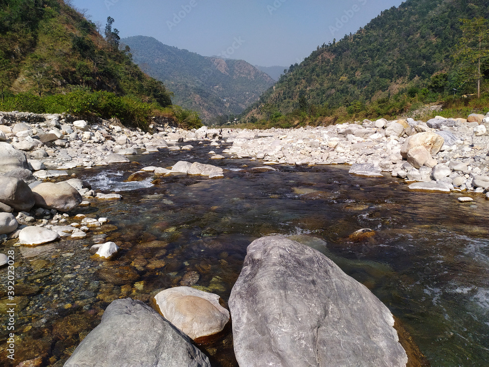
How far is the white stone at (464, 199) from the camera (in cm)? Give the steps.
Edges: (457, 199), (473, 199)
Physical span ≈ 38.9 cm
Span in the image = 473 - 457 = 16 px
Focal length ≈ 260 px
Distance = focal length * physical span / span in the image = 260 * 38.9 / 16 = 632.1 cm
